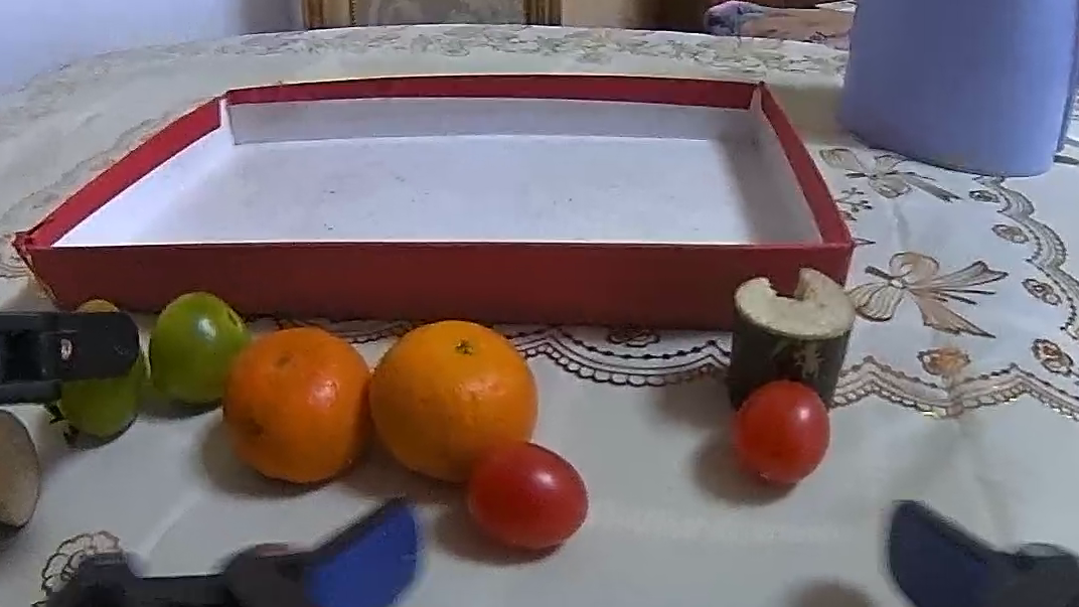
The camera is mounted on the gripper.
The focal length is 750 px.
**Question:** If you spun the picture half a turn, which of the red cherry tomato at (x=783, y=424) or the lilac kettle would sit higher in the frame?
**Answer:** the red cherry tomato

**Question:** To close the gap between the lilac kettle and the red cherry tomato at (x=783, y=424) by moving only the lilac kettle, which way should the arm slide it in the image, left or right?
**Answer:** left

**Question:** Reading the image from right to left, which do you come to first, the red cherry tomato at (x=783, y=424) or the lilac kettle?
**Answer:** the lilac kettle

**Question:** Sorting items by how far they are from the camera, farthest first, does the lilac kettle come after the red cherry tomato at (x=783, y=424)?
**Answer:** no

